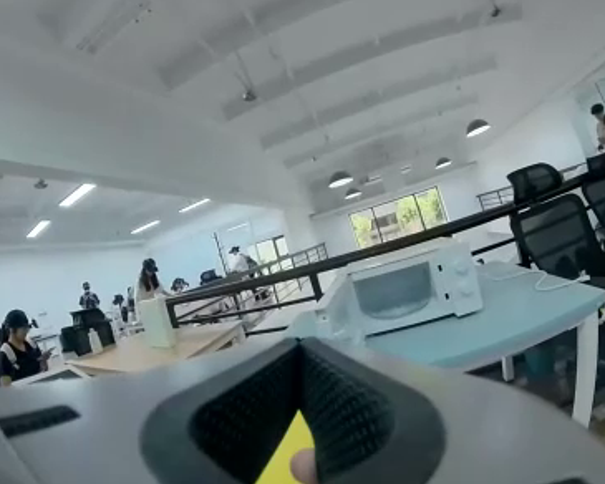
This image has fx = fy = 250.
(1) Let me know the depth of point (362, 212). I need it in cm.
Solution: around 558 centimeters
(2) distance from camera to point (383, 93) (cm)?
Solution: around 448 centimeters
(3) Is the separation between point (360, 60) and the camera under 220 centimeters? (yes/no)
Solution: no
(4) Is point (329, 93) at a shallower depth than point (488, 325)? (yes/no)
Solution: no
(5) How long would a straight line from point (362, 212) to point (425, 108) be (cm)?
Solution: around 291 centimeters
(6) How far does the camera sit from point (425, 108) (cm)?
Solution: around 501 centimeters
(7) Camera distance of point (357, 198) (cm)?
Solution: around 561 centimeters
